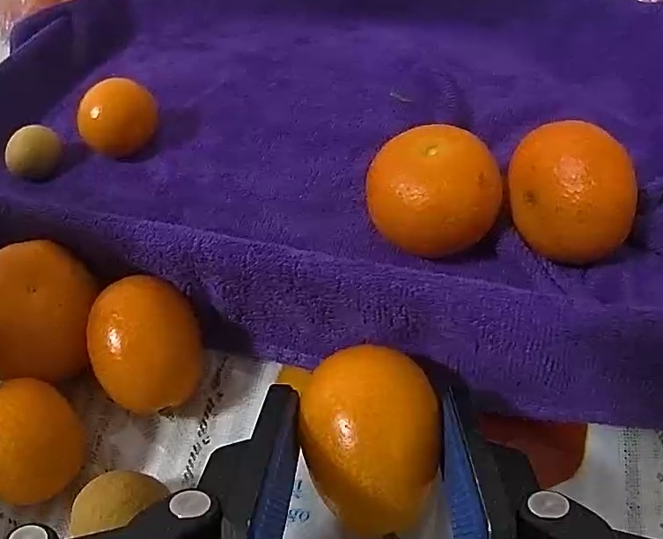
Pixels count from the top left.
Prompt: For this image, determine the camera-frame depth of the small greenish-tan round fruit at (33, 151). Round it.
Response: About 20 cm

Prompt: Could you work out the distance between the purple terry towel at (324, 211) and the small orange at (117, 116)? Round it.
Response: About 9 cm

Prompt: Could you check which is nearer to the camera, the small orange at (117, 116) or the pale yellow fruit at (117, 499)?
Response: The pale yellow fruit

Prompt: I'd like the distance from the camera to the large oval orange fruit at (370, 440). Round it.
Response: About 10 cm

